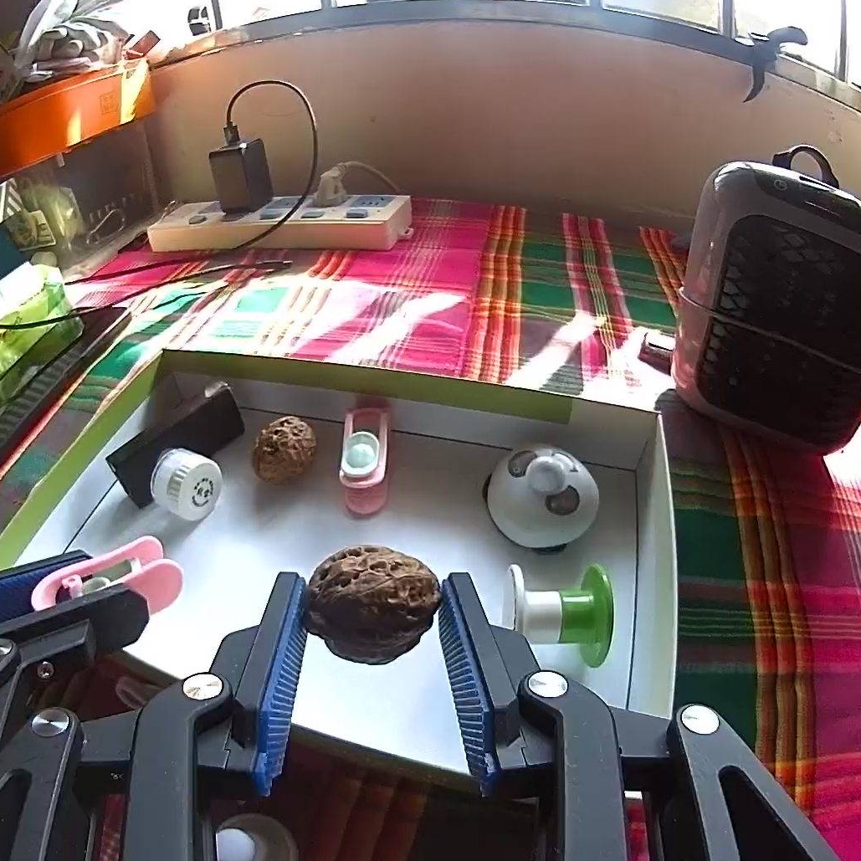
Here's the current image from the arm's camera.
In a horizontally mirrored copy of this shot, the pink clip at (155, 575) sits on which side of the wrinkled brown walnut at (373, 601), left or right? right
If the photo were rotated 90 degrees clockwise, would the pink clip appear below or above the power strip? above
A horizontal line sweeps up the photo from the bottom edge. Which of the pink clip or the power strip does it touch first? the pink clip
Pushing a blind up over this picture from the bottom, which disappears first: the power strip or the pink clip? the pink clip
